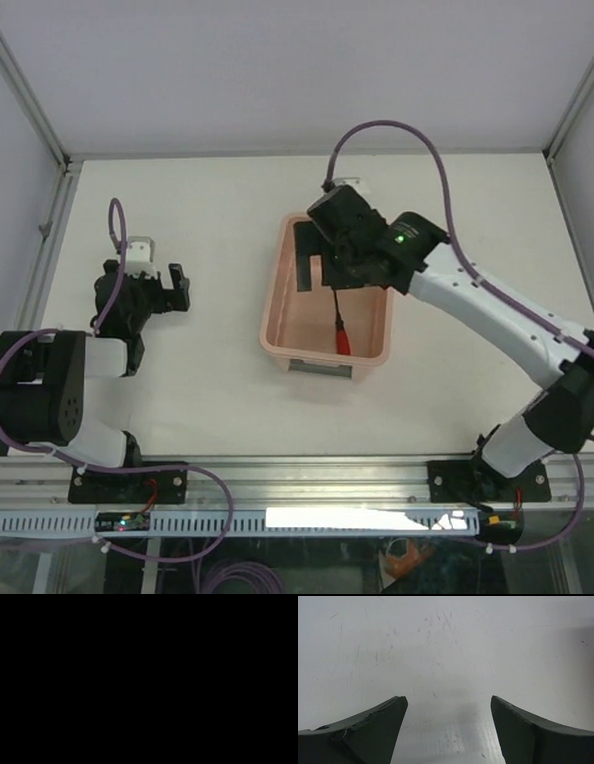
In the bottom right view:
How far is pixel 303,659 away from the scuffed white table at 444,648 in millimetres? A rough figure will do. Digits only.
207
i need the depth for the scuffed white table at 444,648
Report lengths in millimetres. A rough figure will do. Digits only.
229
In this photo, does pixel 465,742 lie less than 100mm from the point the shot was taken from?
No
